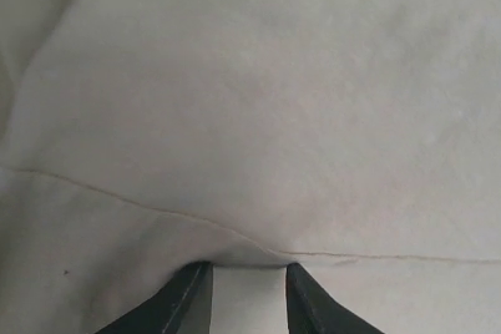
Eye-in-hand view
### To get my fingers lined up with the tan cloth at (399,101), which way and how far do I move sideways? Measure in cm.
4 cm right.

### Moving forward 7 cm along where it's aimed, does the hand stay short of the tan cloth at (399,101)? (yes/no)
No.

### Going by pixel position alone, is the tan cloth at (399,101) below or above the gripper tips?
Above.

